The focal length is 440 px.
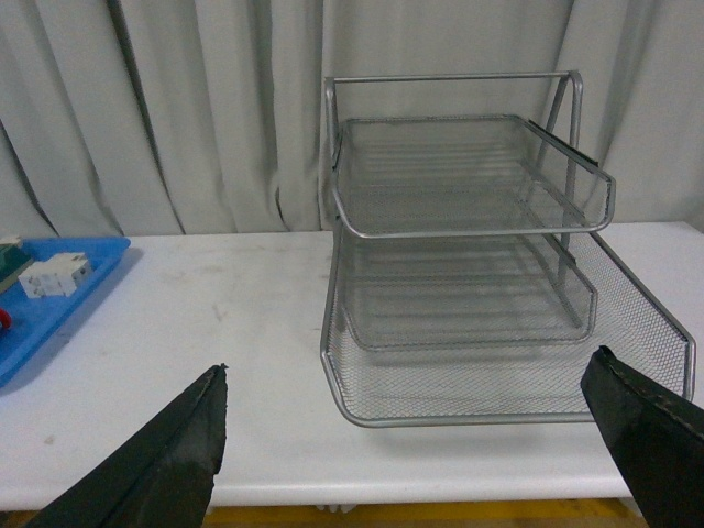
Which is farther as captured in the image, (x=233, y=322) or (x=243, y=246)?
(x=243, y=246)

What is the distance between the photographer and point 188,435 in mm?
80

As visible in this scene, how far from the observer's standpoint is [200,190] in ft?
2.255

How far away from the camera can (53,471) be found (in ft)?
1.241

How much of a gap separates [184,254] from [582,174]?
1.827ft

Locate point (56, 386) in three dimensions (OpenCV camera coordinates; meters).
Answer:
(-0.315, 0.125, 0.462)

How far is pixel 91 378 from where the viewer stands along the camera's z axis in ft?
1.542

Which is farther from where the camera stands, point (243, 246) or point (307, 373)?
point (243, 246)

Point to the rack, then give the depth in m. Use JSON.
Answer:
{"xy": [474, 264], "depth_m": 0.618}

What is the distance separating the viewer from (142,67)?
579mm

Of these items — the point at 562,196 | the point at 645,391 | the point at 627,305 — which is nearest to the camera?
the point at 645,391

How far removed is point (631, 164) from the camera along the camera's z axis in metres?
0.675

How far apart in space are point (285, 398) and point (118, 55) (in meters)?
0.497

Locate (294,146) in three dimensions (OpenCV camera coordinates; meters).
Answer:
(-0.084, -0.178, 0.635)

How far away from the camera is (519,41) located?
0.606m

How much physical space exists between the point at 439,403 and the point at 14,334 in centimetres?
51.3

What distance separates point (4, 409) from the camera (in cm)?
43.8

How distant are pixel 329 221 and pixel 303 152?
12.8 centimetres
